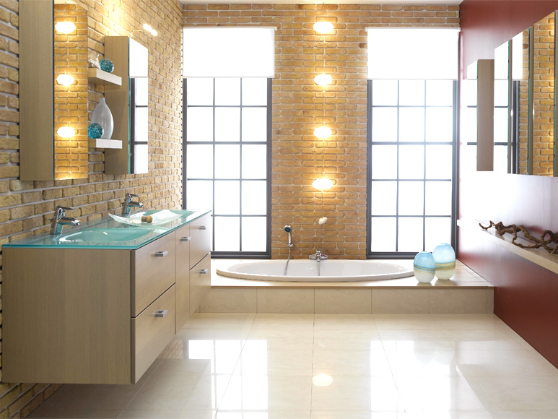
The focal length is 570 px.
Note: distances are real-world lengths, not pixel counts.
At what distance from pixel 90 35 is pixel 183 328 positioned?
7.81 feet

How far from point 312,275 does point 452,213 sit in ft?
5.84

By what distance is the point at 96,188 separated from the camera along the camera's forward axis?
3850mm

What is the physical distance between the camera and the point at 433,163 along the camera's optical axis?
6567 mm

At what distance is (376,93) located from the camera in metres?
6.53

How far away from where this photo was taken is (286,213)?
641cm

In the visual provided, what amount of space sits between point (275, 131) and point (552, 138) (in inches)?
132

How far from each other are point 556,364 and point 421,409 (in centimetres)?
125

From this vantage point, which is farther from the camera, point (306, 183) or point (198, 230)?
point (306, 183)

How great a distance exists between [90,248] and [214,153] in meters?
3.90

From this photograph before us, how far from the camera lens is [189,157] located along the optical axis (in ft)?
21.7

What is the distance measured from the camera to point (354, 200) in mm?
6366

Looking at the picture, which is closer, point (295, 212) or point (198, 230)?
point (198, 230)

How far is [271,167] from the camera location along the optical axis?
639 centimetres

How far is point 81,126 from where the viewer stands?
3336mm

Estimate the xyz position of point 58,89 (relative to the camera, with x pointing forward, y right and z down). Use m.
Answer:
(3.07, -1.18, -0.64)

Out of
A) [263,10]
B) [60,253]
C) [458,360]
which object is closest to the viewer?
[60,253]

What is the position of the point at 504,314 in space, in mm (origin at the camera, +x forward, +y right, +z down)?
(4883, 1919, 895)

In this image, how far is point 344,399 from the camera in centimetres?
327

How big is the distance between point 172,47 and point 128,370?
3959mm

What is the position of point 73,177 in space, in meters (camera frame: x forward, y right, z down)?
(3.26, -1.16, -0.18)

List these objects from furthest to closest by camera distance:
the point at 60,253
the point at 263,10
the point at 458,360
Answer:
the point at 263,10 → the point at 458,360 → the point at 60,253

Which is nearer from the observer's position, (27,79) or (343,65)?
(27,79)
